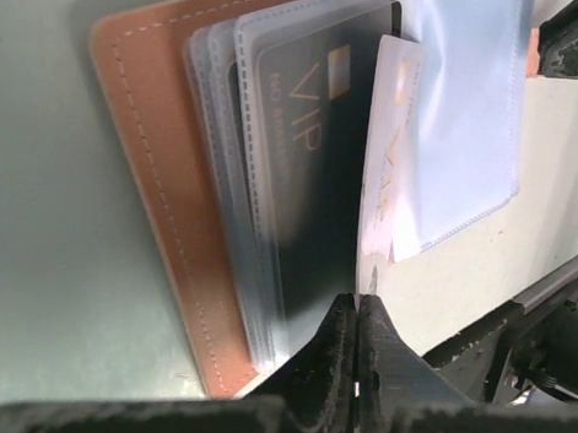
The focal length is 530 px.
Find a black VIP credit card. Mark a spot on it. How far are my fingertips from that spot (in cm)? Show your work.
Where the fingertips would meet: at (358, 308), depth ≈ 14.9 cm
Black VIP credit card: at (315, 71), depth ≈ 11.6 cm
Forward = object depth - fingertip depth = 11.6 - 14.9 = -3.3 cm
Right of the fingertips ≈ -0.9 cm
Down from the fingertips ≈ -5.6 cm
Total distance = √(forward² + right² + down²) = √((-3.3)² + (-0.9)² + (-5.6)²) = 6.6 cm
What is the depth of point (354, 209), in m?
0.144
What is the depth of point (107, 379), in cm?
11.8
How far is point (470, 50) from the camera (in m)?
0.168
